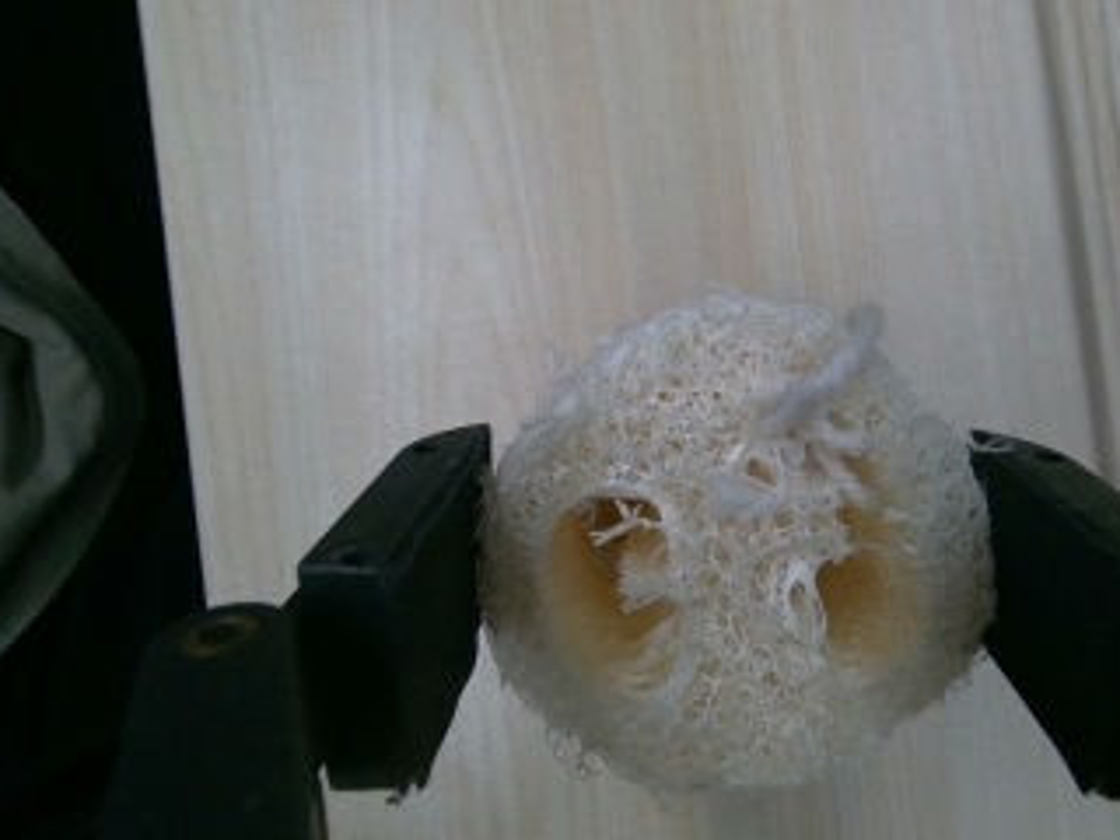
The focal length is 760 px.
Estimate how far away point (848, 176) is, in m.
0.176
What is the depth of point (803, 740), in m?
0.077
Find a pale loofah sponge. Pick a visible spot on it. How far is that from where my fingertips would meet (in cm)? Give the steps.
Where the fingertips would meet: pixel (710, 464), depth ~ 11.2 cm
Pale loofah sponge: pixel (736, 575), depth ~ 7.5 cm
Ahead = object depth - fingertip depth = 7.5 - 11.2 = -3.7 cm
Right of the fingertips ~ 0.0 cm
Down from the fingertips ~ 0.9 cm
Distance = sqrt(ahead**2 + right**2 + down**2) = sqrt((-3.7)**2 + 0.0**2 + 0.9**2) = 3.8 cm
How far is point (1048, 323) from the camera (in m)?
0.173
